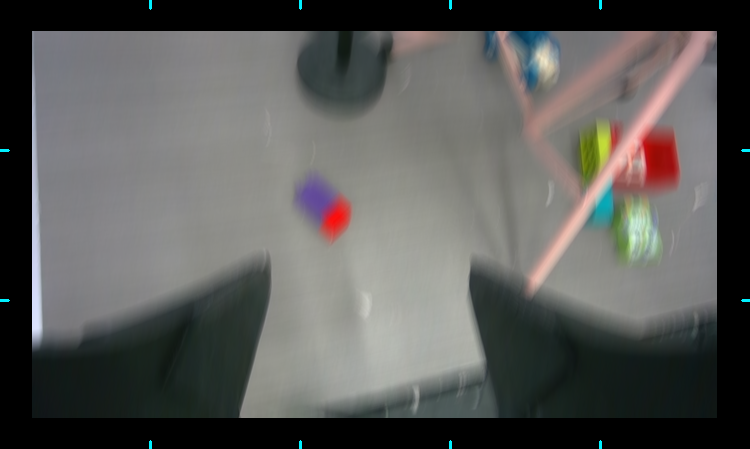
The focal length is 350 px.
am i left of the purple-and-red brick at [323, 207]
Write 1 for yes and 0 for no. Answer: 0
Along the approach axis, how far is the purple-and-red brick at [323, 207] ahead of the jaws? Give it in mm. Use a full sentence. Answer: In the gripper's forward direction, the gap from the tips to the purple-and-red brick at [323, 207] measures 174mm.
